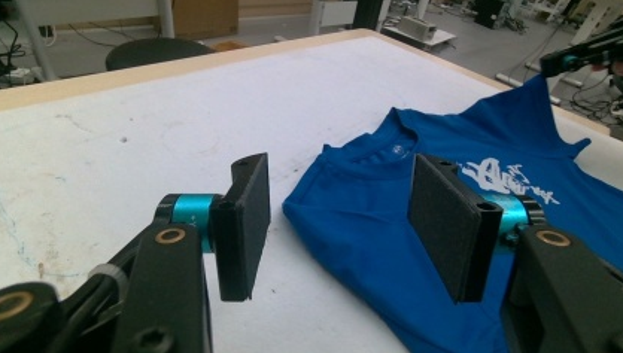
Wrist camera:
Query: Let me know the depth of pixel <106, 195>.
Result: 230 millimeters
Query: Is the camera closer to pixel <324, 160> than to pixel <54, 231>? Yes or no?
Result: No
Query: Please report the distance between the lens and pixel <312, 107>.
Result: 375 millimeters
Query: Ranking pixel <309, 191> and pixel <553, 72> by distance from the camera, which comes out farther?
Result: Pixel <553, 72>
